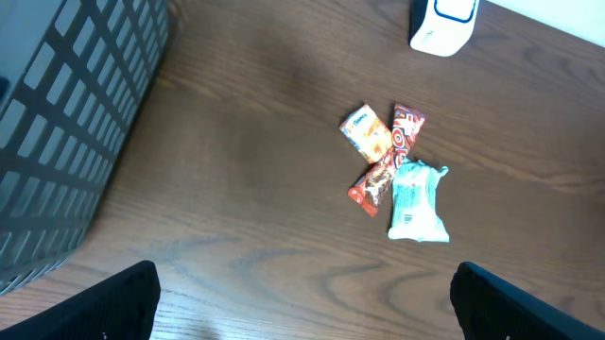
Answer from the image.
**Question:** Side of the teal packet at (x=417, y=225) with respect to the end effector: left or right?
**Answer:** Right.

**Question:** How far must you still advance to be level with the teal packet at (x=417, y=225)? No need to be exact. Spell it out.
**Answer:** Three hundred three millimetres.

